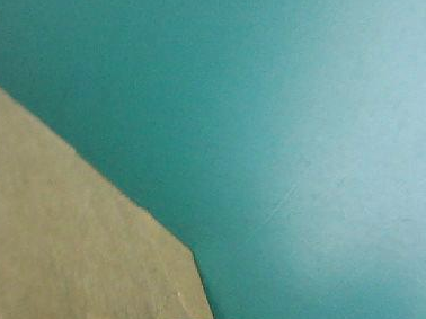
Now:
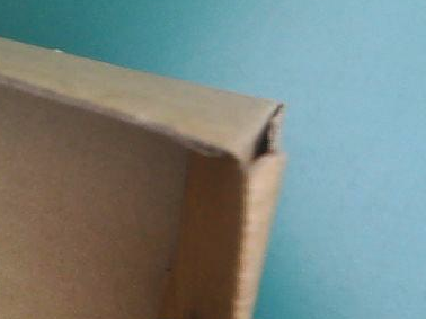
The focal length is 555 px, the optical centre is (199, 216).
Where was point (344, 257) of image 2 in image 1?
[409, 206]
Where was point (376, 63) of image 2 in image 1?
[422, 34]
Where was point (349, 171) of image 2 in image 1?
[407, 130]
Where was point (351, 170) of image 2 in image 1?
[408, 129]
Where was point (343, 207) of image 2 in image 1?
[404, 163]
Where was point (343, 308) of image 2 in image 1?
[413, 251]
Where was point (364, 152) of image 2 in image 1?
[419, 112]
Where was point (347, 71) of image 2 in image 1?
[396, 45]
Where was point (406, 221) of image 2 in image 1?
out of view
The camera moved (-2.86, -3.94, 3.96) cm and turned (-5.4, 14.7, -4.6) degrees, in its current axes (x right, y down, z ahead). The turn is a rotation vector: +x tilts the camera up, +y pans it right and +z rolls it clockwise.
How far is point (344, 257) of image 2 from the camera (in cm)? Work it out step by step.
In image 1: (409, 206)
Lens distortion: small
Without the rotation = (409, 206) rotated by (5.4, -14.7, 4.6) degrees = (260, 166)
Disparity in y = 166 − 257 = -91 px
Pixels from centre = 166 − 216 = -50 px
Depth = (focal length × move down − pixels from centre × move ahead) / disparity = (555 × (-3.94) − (-50) × 3.96) / (-91) = (-2186.7 − (-198)) / (-91) = -1988.7 / (-91) = 21.9 cm
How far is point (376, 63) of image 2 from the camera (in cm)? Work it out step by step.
In image 1: (422, 34)
Lens distortion: small
Without the rotation = (422, 34) rotated by (5.4, -14.7, 4.6) degrees = (289, 1)
Disparity in x = 289 − 376 = -87 px
Pixels from centre = 289 − 199 = 90 px
Depth = (focal length × move right − pixels from centre × move ahead) / disparity = (555 × (-2.86) − 90 × 3.96) / (-87) = (-1587.3 − 356.4) / (-87) = -1943.7 / (-87) = 22.3 cm
